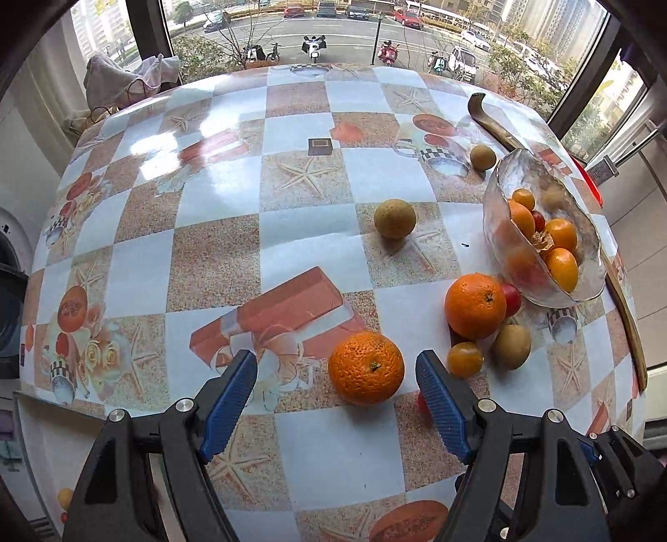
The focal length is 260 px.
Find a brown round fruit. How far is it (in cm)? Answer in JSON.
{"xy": [394, 217], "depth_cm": 14.8}
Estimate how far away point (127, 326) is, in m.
0.132
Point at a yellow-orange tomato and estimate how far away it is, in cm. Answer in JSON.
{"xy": [557, 266], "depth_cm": 13.9}
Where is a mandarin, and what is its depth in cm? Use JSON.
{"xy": [367, 367], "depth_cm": 10.9}
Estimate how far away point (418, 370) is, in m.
0.108
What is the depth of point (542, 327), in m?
0.151
